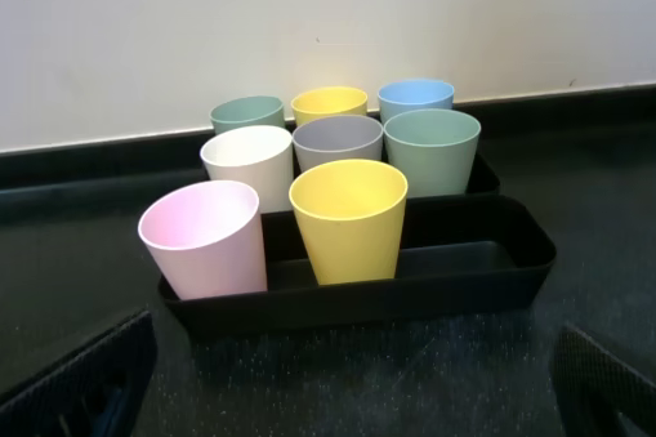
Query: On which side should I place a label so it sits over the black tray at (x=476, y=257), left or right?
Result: Right.
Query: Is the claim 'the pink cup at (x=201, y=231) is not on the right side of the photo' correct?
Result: Yes.
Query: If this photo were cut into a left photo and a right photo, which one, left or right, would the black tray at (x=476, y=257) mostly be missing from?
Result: Left.
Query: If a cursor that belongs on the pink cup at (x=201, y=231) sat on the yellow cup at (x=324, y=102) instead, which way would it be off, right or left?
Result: Right.
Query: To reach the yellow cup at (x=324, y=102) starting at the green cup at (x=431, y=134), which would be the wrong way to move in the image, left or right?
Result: Right.
